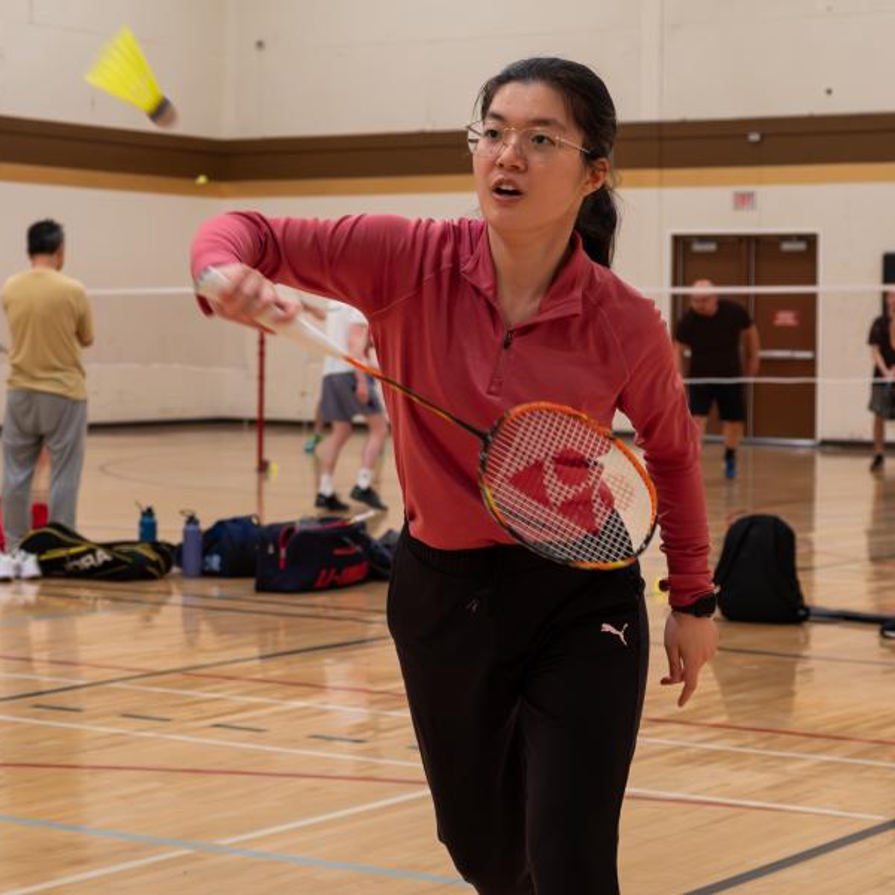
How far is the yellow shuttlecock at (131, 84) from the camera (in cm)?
532.8
